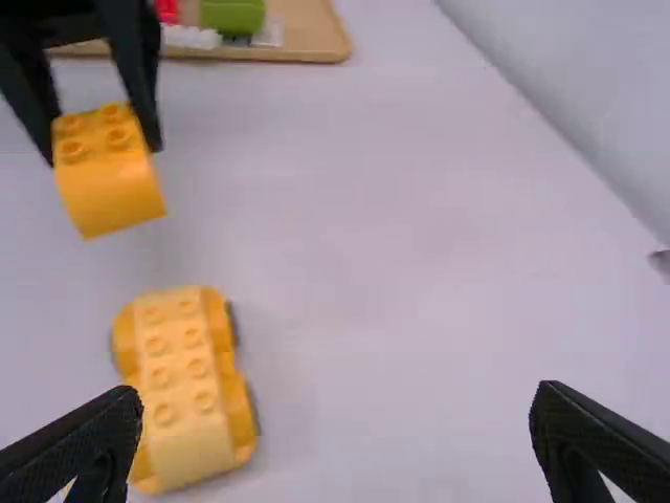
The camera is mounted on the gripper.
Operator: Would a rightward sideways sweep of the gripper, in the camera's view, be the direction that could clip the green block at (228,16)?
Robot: No.
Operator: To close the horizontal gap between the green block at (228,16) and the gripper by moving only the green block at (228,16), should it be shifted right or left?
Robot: Right.
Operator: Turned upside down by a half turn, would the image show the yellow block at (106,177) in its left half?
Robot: No.
